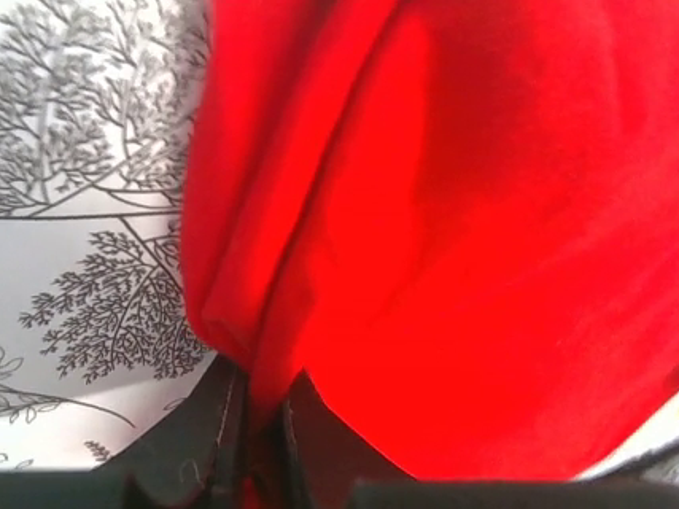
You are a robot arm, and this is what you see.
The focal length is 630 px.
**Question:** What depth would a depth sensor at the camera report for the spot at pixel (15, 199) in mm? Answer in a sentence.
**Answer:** The spot at pixel (15, 199) is at a depth of 93 mm.

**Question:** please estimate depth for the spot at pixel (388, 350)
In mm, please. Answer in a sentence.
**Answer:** From the viewpoint of this photo, the spot at pixel (388, 350) is 163 mm away.

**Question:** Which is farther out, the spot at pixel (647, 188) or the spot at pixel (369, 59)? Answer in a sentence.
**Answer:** Between the spot at pixel (647, 188) and the spot at pixel (369, 59), the one lying at greater depth is the spot at pixel (647, 188).

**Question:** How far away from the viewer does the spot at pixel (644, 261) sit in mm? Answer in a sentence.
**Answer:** In this image, the depth of the spot at pixel (644, 261) is roughly 200 mm.

